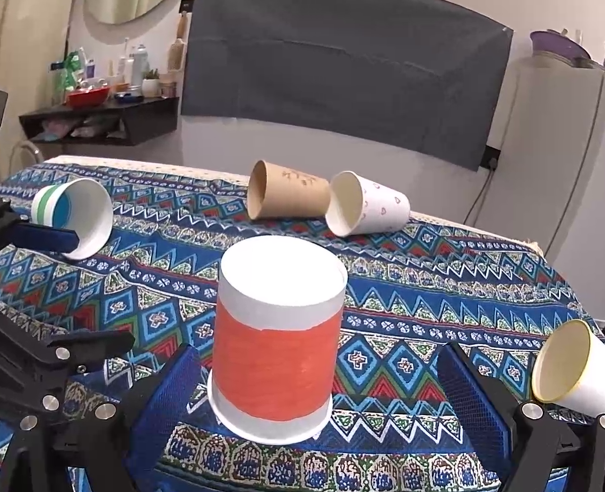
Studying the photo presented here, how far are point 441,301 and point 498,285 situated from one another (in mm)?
106

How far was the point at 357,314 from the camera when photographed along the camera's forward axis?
25.0 centimetres

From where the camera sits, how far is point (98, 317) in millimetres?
192

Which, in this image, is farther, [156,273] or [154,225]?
[154,225]

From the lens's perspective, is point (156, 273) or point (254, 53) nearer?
point (156, 273)

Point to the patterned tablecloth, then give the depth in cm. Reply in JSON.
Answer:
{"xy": [417, 289], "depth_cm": 29.6}

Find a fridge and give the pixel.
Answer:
(594, 188)

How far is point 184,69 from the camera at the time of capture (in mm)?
960

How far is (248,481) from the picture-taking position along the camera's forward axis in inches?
4.74

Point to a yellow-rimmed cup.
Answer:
(579, 372)

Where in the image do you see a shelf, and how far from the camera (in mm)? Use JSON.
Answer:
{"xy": [98, 119], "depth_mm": 841}

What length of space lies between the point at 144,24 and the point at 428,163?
121.9 cm

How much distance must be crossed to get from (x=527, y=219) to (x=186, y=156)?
4.018 feet

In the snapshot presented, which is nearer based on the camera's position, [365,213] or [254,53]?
[365,213]

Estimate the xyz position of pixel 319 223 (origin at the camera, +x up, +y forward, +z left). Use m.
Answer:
(0.028, 0.384, -0.021)

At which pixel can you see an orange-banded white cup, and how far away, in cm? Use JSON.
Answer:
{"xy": [276, 347], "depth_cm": 11.5}

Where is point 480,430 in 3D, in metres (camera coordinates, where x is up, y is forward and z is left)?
(-0.054, 0.069, -0.052)

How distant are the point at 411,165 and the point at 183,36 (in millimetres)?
971

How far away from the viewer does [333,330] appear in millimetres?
125

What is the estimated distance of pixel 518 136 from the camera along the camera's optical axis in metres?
0.843

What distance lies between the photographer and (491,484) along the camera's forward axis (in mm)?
119

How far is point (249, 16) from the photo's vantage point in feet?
2.790
